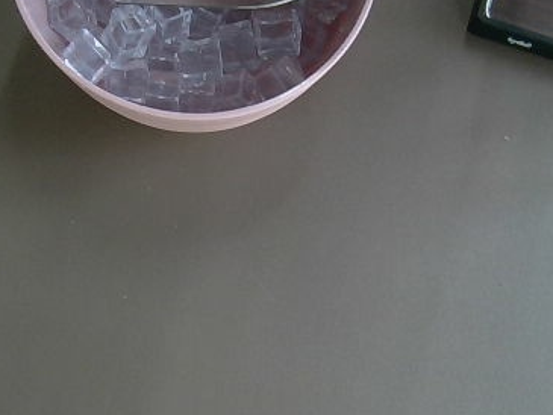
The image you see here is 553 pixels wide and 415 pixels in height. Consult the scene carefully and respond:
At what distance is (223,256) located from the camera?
43.4 centimetres

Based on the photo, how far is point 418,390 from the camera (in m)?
0.43

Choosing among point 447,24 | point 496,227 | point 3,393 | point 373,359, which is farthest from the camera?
point 447,24

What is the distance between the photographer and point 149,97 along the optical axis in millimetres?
394

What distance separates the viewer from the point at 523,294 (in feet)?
1.48

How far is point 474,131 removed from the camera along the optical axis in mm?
475

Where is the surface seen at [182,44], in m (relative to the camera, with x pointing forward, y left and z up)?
(0.399, 0.053, 0.092)

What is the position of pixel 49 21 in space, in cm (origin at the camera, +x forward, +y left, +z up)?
(37.9, 12.4, 10.2)

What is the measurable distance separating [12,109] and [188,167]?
119mm

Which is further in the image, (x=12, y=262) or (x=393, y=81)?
(x=393, y=81)

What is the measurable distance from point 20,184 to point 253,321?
17.0 centimetres

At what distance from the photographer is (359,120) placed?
1.531 feet

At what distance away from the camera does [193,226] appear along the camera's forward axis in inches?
17.17

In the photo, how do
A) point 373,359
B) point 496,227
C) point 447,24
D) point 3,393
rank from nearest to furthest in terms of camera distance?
point 3,393
point 373,359
point 496,227
point 447,24

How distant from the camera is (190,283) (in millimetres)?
427

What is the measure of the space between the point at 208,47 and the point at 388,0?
15.2 centimetres

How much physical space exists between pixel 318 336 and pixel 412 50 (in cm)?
20.1

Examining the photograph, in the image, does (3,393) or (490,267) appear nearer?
(3,393)

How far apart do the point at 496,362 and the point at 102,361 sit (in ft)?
0.79

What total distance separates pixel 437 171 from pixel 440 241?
0.05 metres

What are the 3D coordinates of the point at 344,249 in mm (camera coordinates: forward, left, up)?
(445, -42, -26)

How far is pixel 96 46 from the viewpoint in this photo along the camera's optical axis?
1.281ft
